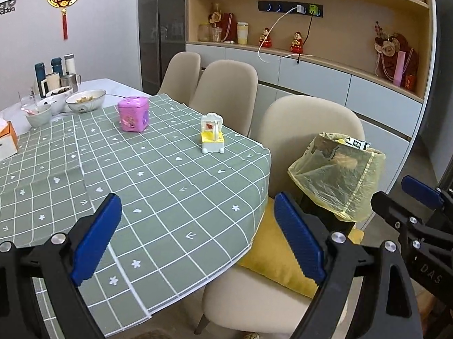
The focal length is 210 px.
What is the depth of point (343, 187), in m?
0.402
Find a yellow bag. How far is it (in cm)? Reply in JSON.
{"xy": [340, 175], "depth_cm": 40.4}
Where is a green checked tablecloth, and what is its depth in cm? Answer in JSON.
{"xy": [130, 182], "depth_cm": 42.2}
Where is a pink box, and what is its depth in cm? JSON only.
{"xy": [132, 113], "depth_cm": 57.7}
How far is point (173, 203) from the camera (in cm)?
37.4
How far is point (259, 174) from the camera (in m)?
0.448
